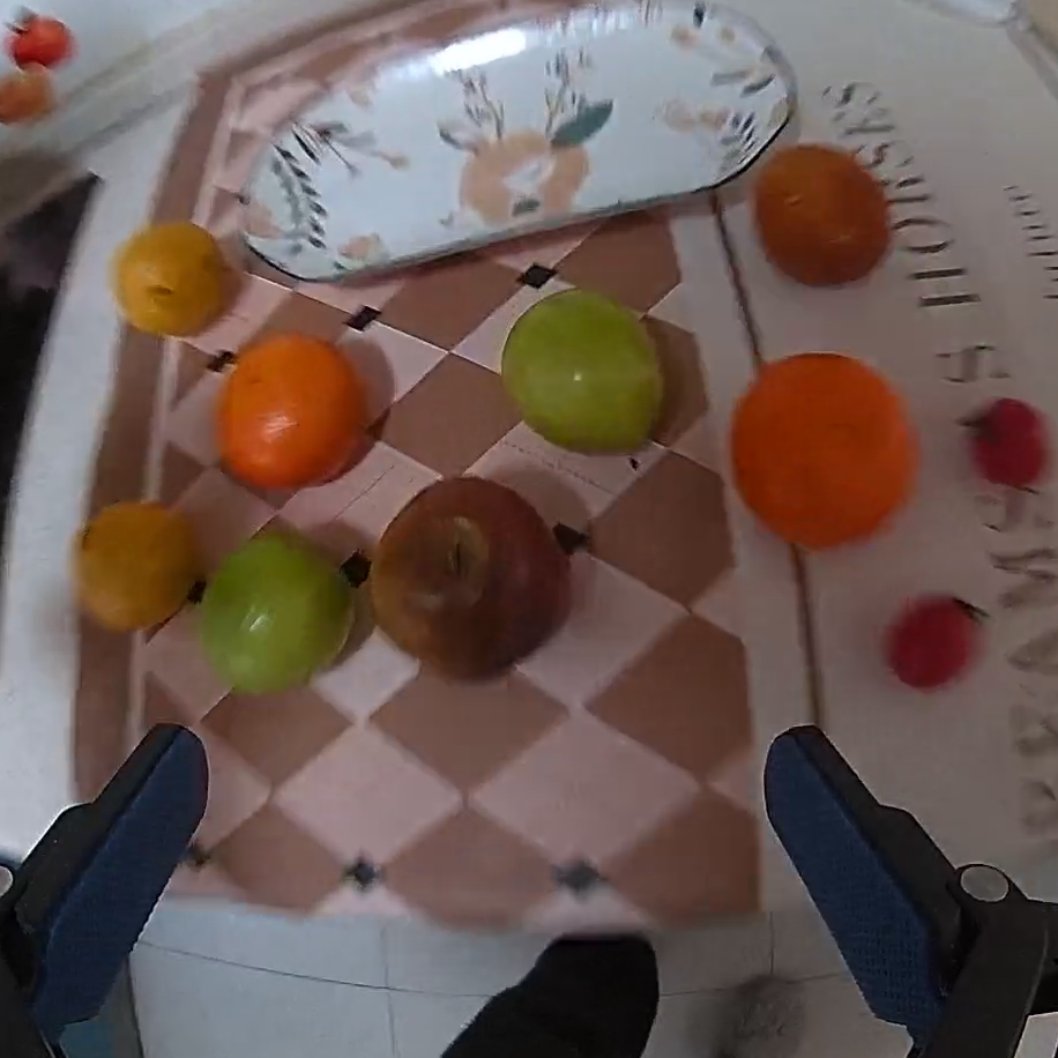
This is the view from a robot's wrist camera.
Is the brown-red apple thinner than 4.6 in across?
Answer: Yes
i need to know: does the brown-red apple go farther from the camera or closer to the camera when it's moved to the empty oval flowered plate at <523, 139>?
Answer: Farther
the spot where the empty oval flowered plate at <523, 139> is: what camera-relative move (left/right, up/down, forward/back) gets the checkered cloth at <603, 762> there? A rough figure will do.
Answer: 1 in left / 11 in up / 3 in forward
